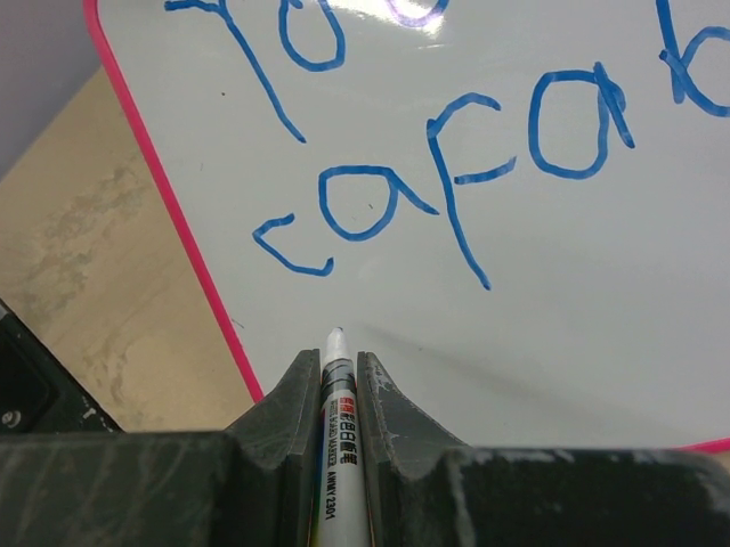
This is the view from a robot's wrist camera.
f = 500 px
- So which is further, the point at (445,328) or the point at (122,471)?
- The point at (445,328).
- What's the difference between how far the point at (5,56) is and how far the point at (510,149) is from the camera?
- 38 centimetres.
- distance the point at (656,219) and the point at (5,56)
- 71 centimetres.
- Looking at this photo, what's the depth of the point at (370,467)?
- 8 centimetres.
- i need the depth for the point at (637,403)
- 23 centimetres.
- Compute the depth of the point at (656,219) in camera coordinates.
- 21 centimetres.
